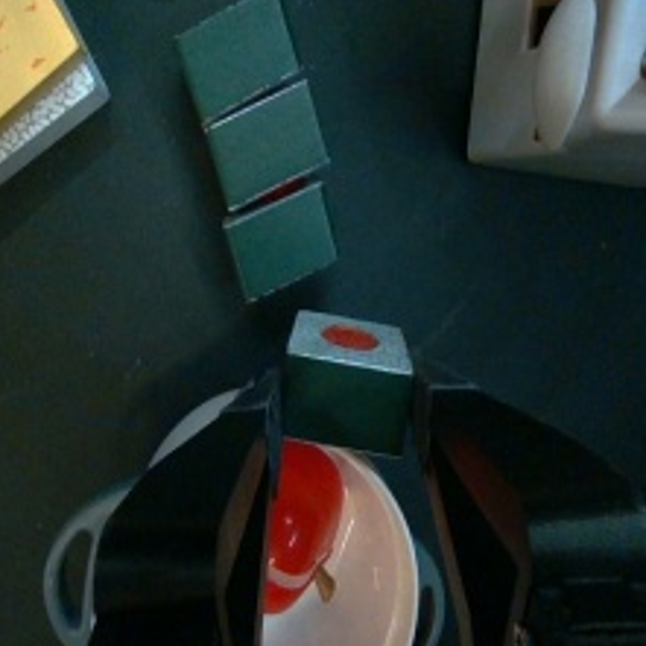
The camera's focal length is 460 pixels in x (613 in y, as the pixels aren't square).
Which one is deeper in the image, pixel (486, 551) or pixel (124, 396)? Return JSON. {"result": "pixel (124, 396)"}
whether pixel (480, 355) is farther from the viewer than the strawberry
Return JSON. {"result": null}
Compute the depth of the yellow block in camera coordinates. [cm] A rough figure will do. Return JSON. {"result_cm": 14}
